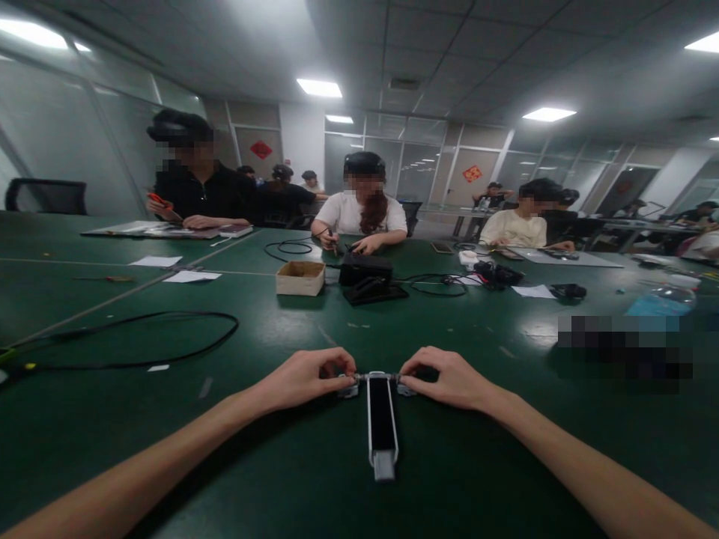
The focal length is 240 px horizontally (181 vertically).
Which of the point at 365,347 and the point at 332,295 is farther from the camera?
the point at 332,295

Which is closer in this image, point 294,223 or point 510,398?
point 510,398

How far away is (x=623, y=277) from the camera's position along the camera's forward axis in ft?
2.570

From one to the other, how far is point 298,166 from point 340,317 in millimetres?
4068

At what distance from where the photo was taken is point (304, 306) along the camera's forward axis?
0.543 meters

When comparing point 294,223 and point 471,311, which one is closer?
point 471,311

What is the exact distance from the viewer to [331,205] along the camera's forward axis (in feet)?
3.735

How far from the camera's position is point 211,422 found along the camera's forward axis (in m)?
0.232

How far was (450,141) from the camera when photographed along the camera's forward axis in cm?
408.7

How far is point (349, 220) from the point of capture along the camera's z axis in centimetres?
113.4

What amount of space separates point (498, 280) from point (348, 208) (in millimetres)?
778

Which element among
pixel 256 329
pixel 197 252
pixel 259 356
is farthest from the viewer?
pixel 197 252

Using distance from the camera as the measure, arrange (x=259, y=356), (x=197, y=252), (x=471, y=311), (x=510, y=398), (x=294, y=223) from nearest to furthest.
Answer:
(x=510, y=398) → (x=259, y=356) → (x=471, y=311) → (x=197, y=252) → (x=294, y=223)

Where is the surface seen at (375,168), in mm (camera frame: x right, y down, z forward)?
(72, -569, 1020)

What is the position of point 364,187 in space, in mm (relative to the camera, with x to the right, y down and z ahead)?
(25, -479, 1063)

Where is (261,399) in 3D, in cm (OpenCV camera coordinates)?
(-9.9, 17.7, 25.3)

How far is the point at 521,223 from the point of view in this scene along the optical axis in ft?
4.166

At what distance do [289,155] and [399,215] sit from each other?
345.6cm

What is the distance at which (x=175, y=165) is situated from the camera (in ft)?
3.807

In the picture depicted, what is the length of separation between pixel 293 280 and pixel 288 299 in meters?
0.063

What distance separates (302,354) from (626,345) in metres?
0.527

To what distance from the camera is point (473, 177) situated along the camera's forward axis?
4363 millimetres

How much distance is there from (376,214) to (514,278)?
0.683 m
